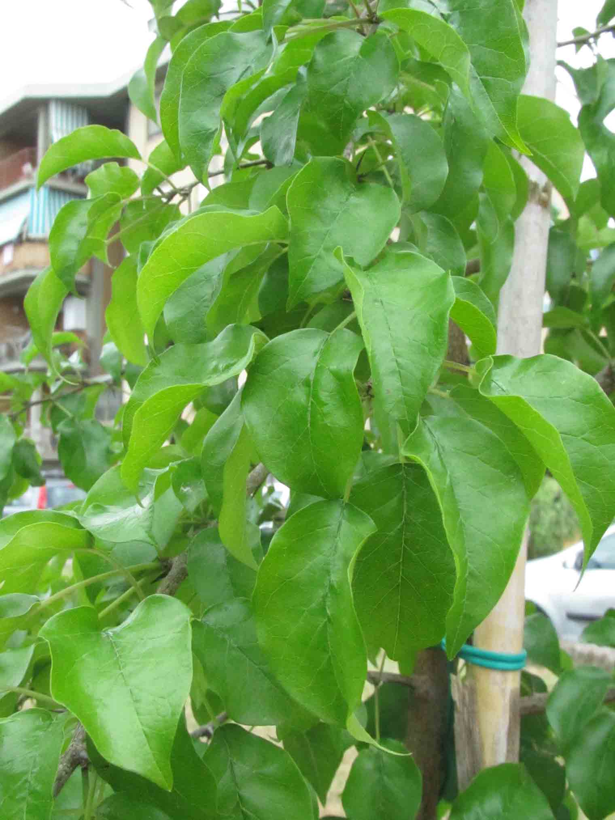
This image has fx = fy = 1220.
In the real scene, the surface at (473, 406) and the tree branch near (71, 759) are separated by 24.0 cm, point to point.
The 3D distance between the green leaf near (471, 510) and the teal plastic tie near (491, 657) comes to 27.9 cm.
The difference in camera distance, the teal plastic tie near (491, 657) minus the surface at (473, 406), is 19.2 cm.
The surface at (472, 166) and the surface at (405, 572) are 21.2 cm apart.
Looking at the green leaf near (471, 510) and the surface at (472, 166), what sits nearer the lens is the green leaf near (471, 510).
